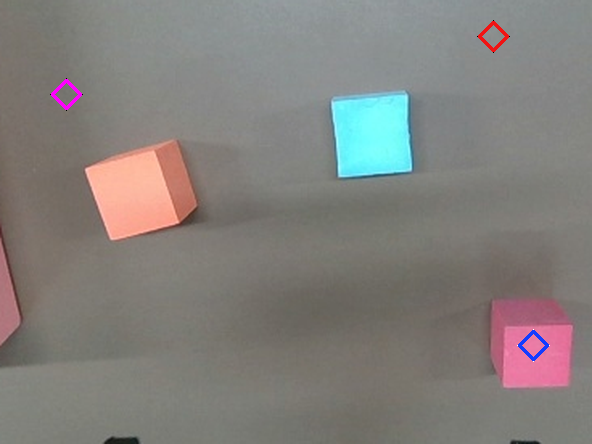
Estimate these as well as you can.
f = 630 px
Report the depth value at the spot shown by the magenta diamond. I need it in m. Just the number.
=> 0.558
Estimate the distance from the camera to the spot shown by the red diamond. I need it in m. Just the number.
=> 0.506
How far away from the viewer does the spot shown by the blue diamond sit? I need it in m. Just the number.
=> 0.512
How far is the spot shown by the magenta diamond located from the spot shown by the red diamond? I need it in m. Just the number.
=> 0.366
